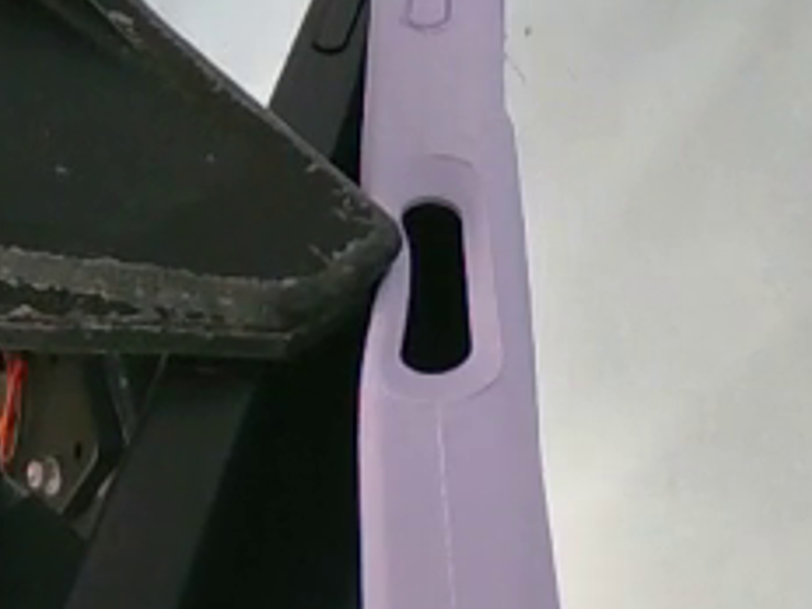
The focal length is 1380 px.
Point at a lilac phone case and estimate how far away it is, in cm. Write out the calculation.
Location: (449, 540)
Edge pixels: (362, 521), (547, 508)
Size in pixels = √((547 - 362)² + (521 - 508)²) = 185 px
Real size ≈ 1.2 cm
Depth = focal length · real size / size in pixels = 1380 · 1.2 / 185 = 9.0 cm
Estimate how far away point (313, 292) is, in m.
0.097
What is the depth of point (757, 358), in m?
0.267
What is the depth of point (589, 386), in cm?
30.2
